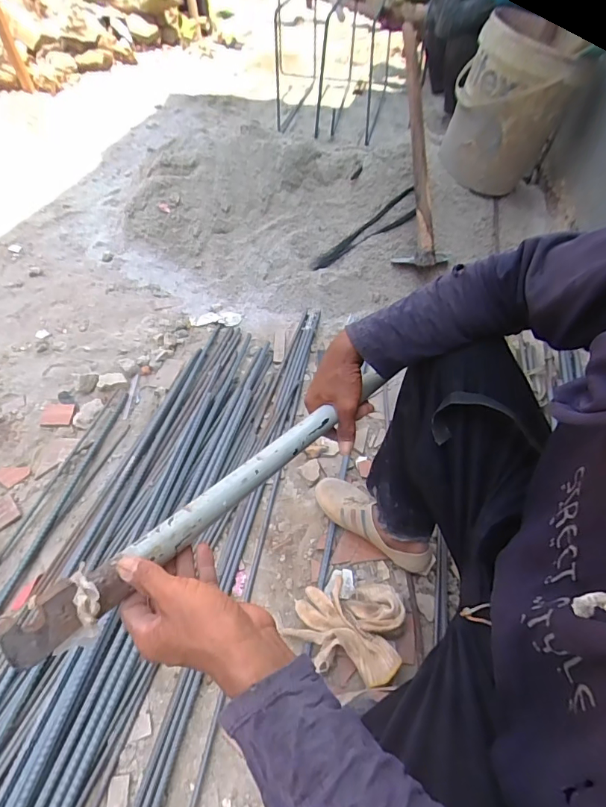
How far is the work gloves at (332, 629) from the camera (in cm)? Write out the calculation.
Edge pixels: (275, 619), (405, 619)
Actual size ≈ 20.9 cm
Size in the image = 405 - 275 = 130 px
Focal length ≈ 430 px
Distance = focal length · actual size / size in the image = 430 · 20.9 / 130 = 69.1 cm
